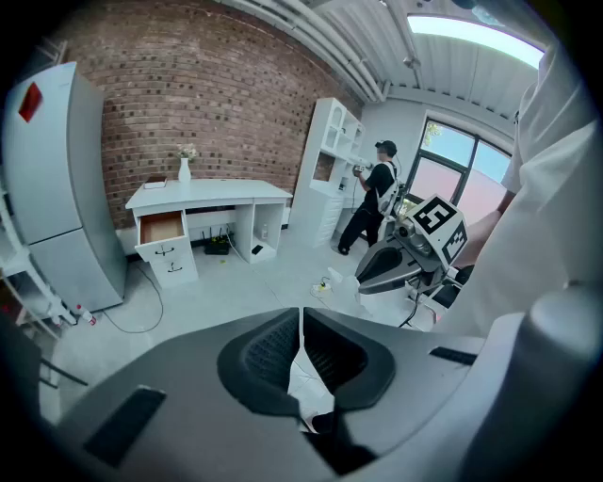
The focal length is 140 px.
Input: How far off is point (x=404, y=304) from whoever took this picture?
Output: Approx. 1.60m
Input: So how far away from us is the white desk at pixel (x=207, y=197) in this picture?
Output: Approx. 0.94m
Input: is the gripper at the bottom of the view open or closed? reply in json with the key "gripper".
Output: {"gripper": "open"}
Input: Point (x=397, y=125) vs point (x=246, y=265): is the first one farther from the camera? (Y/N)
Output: Y
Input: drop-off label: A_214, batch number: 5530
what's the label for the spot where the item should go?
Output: it should go to A_214.
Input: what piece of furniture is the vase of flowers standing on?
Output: the white desk
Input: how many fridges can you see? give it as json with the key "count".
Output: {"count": 1}
